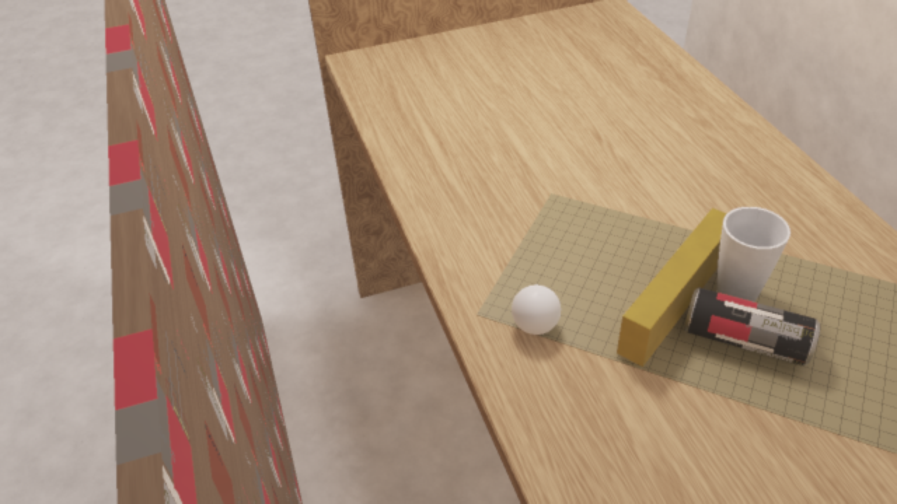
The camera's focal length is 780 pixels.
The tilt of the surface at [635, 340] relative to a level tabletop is 90°.
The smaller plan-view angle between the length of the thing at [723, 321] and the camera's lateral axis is 24°.
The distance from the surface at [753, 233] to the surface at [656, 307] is 7 inches.
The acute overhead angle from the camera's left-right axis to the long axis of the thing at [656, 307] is 52°.
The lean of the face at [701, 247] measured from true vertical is 89°.
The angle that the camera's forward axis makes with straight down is 47°.
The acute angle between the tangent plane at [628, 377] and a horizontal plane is 0°.
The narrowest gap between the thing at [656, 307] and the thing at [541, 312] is 3 inches.
